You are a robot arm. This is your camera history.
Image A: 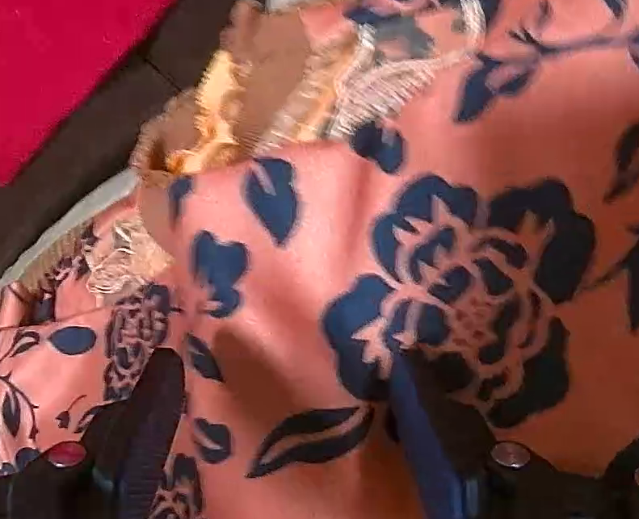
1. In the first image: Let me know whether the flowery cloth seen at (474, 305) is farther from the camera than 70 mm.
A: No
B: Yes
B
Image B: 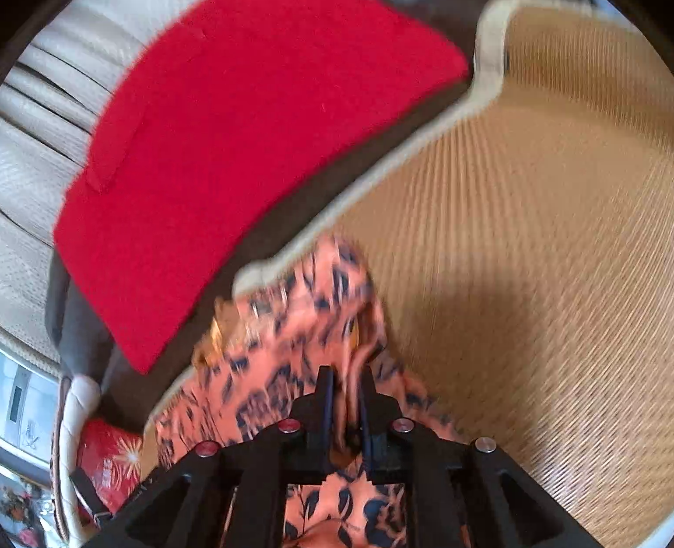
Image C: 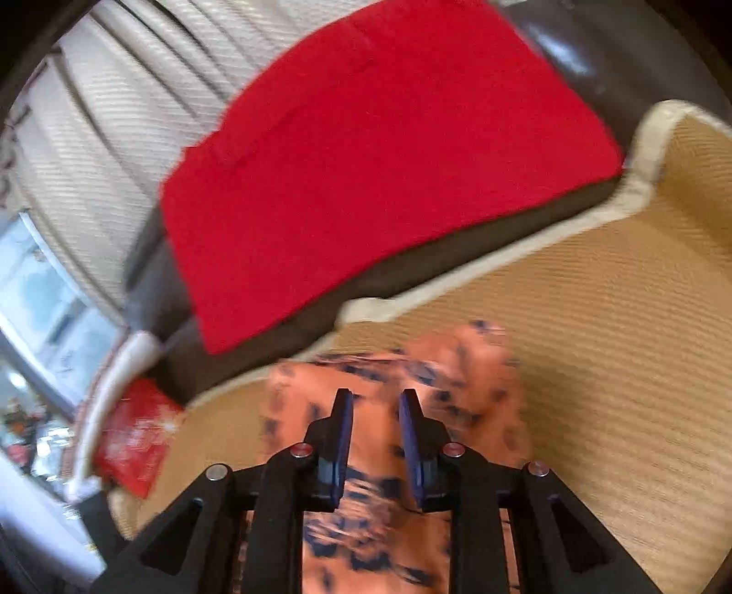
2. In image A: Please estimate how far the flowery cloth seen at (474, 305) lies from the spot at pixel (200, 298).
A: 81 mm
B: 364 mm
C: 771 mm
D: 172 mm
A
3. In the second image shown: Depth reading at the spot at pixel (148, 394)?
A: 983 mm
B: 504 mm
B
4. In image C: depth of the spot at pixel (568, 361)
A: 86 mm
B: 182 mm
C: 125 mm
B
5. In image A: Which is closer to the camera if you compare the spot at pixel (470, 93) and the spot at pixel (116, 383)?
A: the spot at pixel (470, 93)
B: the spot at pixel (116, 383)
A
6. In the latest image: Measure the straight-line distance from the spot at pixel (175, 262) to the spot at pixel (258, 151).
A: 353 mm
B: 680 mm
A
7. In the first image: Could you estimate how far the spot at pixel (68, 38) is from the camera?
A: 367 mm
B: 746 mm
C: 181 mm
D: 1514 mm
A
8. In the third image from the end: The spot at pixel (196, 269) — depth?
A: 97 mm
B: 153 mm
B
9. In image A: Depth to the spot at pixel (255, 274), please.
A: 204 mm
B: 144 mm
B
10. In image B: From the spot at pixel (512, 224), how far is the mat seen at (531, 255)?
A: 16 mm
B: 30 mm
B
